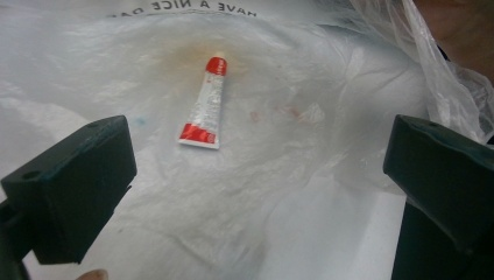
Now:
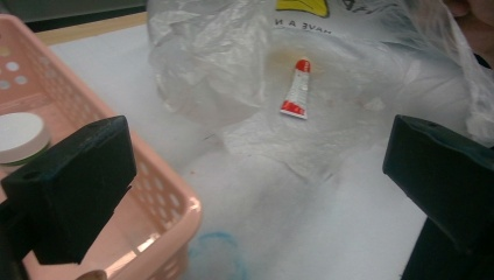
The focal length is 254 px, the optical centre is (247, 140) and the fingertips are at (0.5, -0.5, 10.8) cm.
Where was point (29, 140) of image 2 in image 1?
out of view
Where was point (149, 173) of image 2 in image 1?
out of view
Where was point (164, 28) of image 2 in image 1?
out of view
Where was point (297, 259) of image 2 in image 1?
out of view
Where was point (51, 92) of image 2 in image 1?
out of view
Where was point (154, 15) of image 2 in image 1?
out of view
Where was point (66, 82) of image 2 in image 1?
out of view
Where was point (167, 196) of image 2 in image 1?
out of view
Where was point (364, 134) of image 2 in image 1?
[298, 164]
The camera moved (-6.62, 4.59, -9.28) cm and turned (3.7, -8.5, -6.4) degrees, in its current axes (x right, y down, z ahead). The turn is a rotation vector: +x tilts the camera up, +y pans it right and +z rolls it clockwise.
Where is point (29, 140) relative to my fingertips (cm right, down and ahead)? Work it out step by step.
Match in image 1: out of view, so can't triangulate
Estimated depth ≈ 17.2 cm
Right of the camera ≈ -15.0 cm
Down from the camera ≈ 0.0 cm
From the fingertips = (right, down, depth) - fingertips = (-15.0, 0.0, 17.2) - (0.5, -0.5, 10.8) = (-15.5, 0.5, 6.4) cm
Between the fingers? no
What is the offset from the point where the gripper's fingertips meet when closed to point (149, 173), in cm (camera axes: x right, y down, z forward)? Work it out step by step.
Match in image 1: out of view, so can't triangulate
Estimated depth ≈ 14.9 cm
Right of the camera = (x - centre x) × depth / focal length = (149 - 247) × 14.9 / 254 = -5.7 cm
Down from the camera = (y - centre y) × depth / focal length = (173 - 140) × 14.9 / 254 = 1.9 cm
From the fingertips = (right, down, depth) - fingertips = (-5.7, 1.9, 14.9) - (0.5, -0.5, 10.8) = (-6.2, 2.4, 4.1) cm
Between the fingers? no
